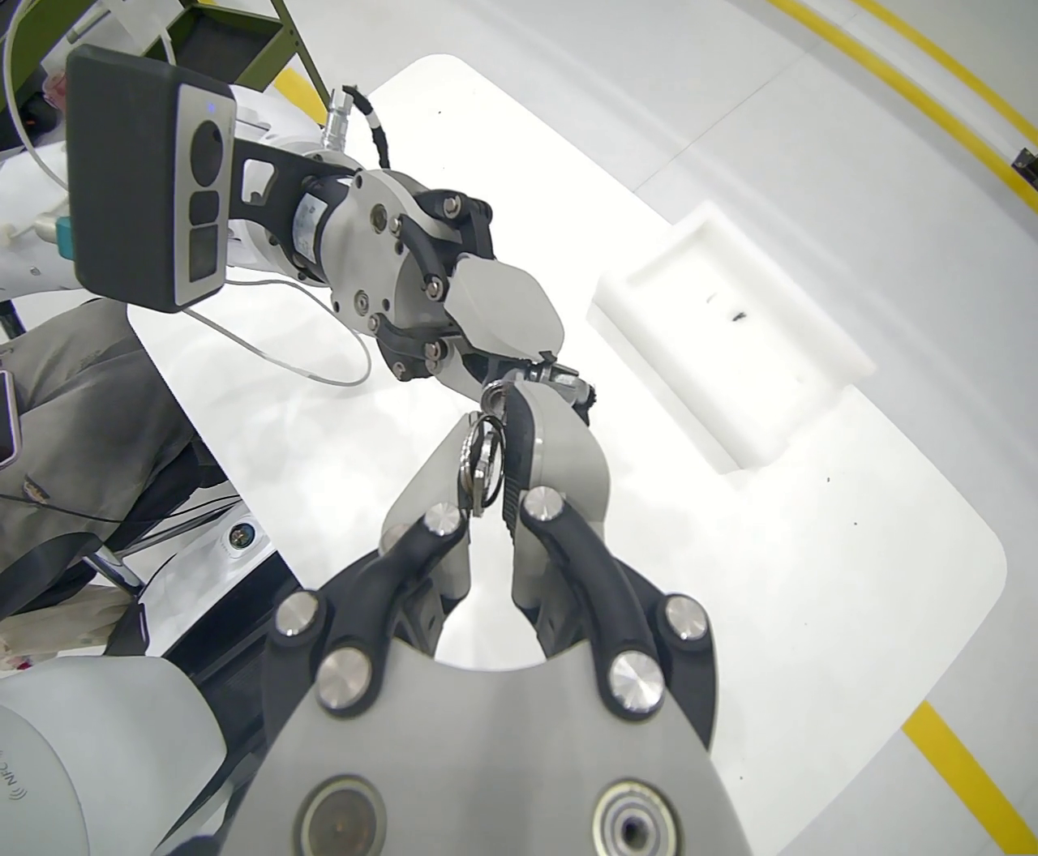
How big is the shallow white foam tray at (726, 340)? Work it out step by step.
Actual size ≈ 24.8 cm
Opposite edges: (648, 255), (803, 425)
Size in pixels = √((803 - 648)² + (425 - 255)²) = 230 px
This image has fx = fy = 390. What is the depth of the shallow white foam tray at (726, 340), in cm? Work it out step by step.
Distance = focal length × actual size / size in pixels = 390 × 24.8 / 230 = 42.1 cm
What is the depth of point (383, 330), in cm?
17.4
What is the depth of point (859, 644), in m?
0.36
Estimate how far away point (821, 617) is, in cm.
37.0
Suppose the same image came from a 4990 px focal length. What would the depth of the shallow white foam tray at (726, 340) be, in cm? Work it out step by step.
Distance = focal length × actual size / size in pixels = 4990 × 24.8 / 230 = 538.1 cm
